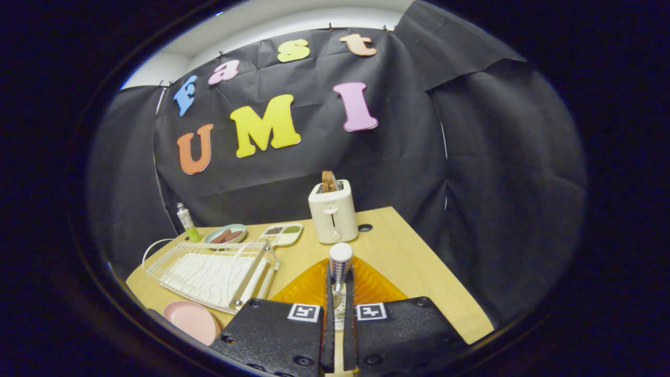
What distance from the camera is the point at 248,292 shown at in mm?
247

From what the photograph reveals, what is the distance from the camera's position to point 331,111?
71.9 cm

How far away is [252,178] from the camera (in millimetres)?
762

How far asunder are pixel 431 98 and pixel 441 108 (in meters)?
0.095

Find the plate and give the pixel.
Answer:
(191, 319)

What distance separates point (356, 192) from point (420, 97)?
0.680 m

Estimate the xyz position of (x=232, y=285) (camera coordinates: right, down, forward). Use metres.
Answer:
(-0.257, 0.253, 0.279)

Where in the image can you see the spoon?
(340, 264)

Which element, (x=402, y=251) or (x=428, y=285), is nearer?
(x=428, y=285)

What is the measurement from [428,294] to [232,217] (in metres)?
0.958

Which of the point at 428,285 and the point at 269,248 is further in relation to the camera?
the point at 269,248

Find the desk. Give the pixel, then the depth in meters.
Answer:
(419, 256), 0.352 meters

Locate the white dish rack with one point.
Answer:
[209,272]

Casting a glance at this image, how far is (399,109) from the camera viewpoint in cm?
71.1

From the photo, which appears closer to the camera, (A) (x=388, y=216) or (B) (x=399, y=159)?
(A) (x=388, y=216)

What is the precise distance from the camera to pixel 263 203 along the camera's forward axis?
0.792m

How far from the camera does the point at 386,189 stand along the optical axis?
82.0 cm

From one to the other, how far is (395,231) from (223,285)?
0.543 meters

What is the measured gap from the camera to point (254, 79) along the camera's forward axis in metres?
0.636

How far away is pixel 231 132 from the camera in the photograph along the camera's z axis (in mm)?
699

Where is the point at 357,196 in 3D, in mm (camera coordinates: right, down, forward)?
(84, 20, 820)
